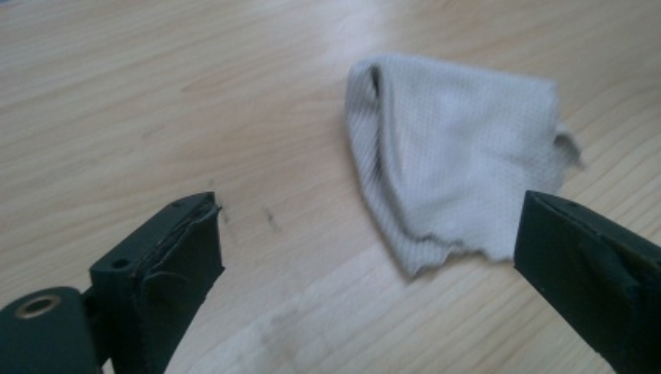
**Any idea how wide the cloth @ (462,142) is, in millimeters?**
About 135 millimeters

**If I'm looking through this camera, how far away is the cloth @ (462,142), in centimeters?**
About 20.7 centimeters

